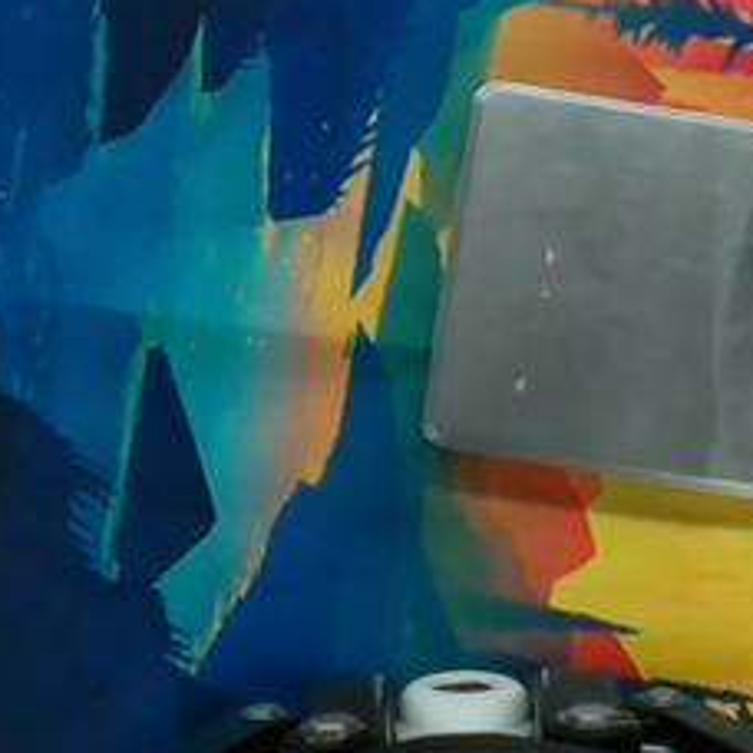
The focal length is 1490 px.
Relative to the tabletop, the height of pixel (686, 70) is 0.0 centimetres.
